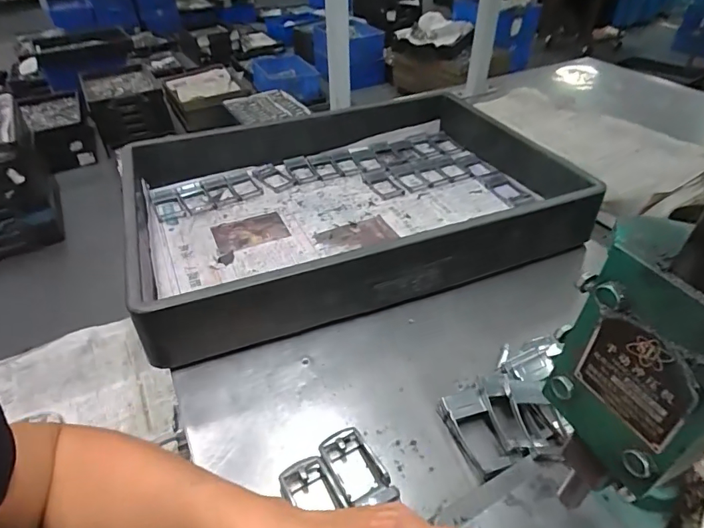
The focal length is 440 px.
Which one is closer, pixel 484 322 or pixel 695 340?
pixel 695 340

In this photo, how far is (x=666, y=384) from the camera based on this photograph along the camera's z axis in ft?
0.498

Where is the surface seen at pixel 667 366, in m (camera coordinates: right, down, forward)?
(0.106, 0.034, 0.150)

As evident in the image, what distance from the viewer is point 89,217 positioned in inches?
77.72

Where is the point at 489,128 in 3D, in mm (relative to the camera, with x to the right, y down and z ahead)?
(210, -207, 681)

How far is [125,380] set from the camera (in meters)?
0.697

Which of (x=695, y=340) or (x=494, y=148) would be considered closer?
(x=695, y=340)

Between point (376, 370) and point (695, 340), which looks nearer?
point (695, 340)

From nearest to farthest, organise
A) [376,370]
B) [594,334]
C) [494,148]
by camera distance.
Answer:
[594,334], [376,370], [494,148]

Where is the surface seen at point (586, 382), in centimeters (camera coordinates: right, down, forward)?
(9.7, 4.9, 18.5)

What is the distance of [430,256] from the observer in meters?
0.465

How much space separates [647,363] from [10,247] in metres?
2.125

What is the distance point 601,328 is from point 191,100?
2.496m

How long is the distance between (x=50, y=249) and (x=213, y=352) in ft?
5.894

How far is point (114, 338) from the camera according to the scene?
0.700 m

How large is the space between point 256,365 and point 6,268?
1.831 m

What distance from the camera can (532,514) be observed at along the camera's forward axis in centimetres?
27.6

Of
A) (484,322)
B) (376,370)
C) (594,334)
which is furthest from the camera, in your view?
(484,322)

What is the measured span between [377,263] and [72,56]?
266.7 cm

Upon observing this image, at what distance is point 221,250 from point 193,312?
16.6cm

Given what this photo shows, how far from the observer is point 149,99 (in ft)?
7.081

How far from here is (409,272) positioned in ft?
1.524

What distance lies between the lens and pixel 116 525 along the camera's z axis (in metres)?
0.263
